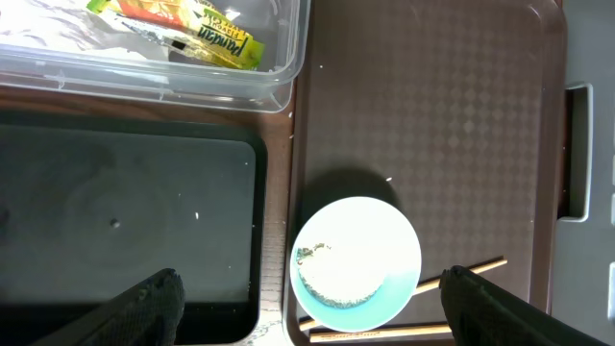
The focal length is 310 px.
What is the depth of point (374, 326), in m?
0.277
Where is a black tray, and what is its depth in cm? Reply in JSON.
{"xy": [94, 171], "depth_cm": 28.1}
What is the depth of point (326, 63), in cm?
31.8
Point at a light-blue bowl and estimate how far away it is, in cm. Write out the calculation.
Pixel: (359, 219)
Endpoints: (290, 264), (420, 264)
Size in pixels = 420 - 290 = 130 px
True size ≈ 12.0 cm
Distance from the camera = focal length * true size / size in pixels = 310 * 12.0 / 130 = 28.6 cm
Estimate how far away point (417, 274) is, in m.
0.283
